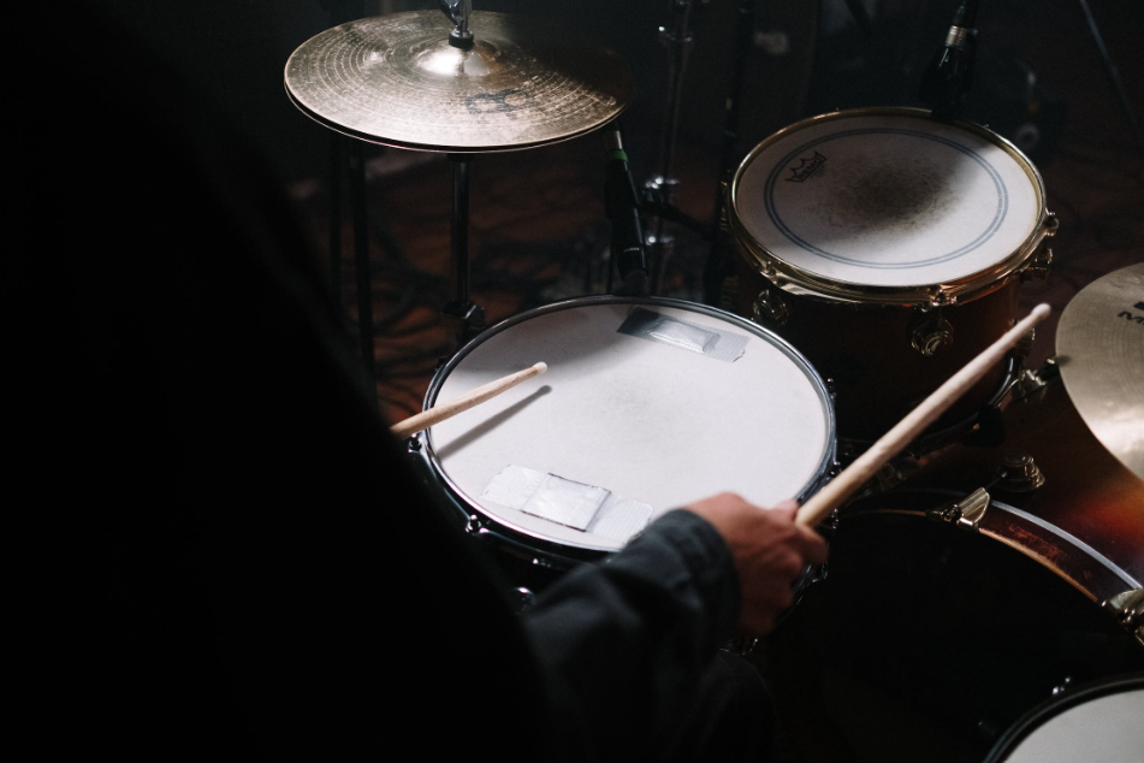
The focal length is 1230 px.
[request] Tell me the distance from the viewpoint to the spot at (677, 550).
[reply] Looking through the camera, the spot at (677, 550) is about 78.5 cm away.
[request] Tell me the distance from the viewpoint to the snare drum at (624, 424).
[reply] Looking through the camera, the snare drum at (624, 424) is about 110.1 cm away.
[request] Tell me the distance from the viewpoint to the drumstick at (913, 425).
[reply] Looking through the camera, the drumstick at (913, 425) is about 97.1 cm away.
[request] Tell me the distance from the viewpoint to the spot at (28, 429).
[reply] Looking through the camera, the spot at (28, 429) is about 56.1 cm away.
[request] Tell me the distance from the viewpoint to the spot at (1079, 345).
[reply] Looking through the camera, the spot at (1079, 345) is about 108.5 cm away.
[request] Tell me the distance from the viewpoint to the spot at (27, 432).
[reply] Looking through the camera, the spot at (27, 432) is about 56.1 cm away.
